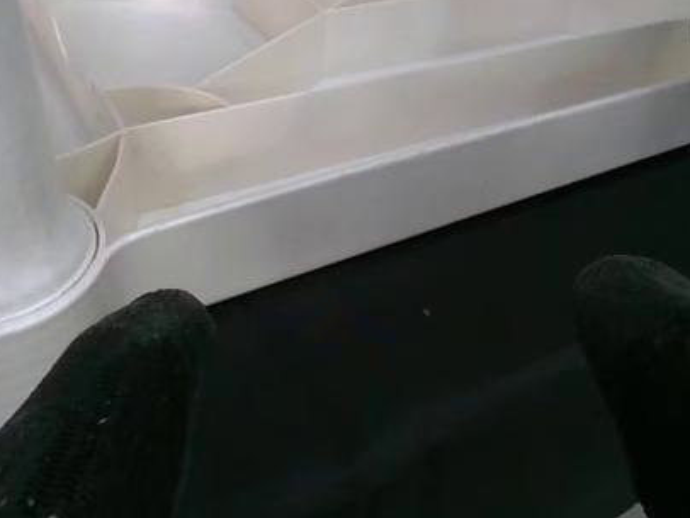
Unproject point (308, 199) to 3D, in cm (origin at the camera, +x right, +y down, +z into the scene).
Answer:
(-1.1, -1.7, 19.7)

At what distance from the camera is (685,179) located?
0.926 ft

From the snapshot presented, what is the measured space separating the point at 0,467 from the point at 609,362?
0.236 ft

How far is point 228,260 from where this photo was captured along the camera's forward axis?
195 millimetres

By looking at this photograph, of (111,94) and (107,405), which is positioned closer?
(107,405)

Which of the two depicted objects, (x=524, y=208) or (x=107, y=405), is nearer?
(x=107, y=405)

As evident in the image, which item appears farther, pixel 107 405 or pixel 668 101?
pixel 668 101

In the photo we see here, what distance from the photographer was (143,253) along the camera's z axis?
0.177m

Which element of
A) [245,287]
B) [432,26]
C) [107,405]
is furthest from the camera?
[432,26]

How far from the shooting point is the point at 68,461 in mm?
65

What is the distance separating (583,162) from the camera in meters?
0.258

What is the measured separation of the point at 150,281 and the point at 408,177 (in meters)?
0.084

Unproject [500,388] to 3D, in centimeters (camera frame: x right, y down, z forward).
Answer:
(4.4, 3.7, 19.7)

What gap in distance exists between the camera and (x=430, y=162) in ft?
0.700

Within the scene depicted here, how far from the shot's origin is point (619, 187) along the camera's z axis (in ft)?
0.893

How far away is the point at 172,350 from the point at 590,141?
0.209 metres

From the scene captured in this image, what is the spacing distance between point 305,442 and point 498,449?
54mm

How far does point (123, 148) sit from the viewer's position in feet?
0.659

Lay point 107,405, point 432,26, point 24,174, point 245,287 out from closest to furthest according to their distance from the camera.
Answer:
1. point 107,405
2. point 24,174
3. point 245,287
4. point 432,26

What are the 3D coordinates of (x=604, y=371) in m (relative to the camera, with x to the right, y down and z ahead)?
(0.035, 0.015, 0.094)

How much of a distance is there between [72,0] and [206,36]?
7.2cm

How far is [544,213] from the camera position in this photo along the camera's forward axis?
255mm

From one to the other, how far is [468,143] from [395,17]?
11.9 centimetres
